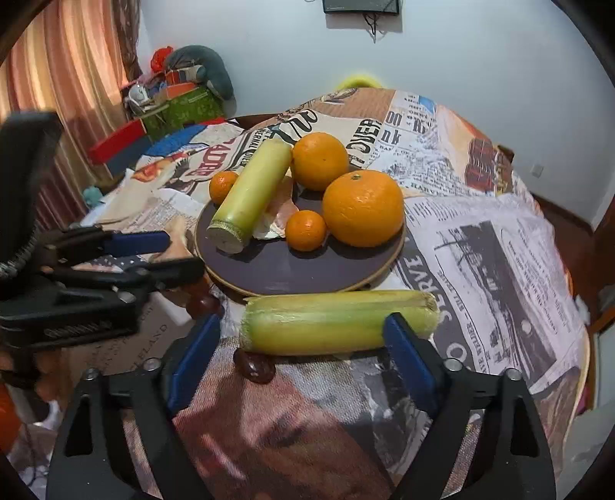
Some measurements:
Point to a small dark brown fruit, then give the depth in millimeters. It may not be in the frame, in which case answer "n/a". <256, 371>, 123 mm
Estimate the camera's range to the dark round plate seen at <308, 269>. It may not be in the frame, in which case answer "n/a". Somewhere near 185 mm.
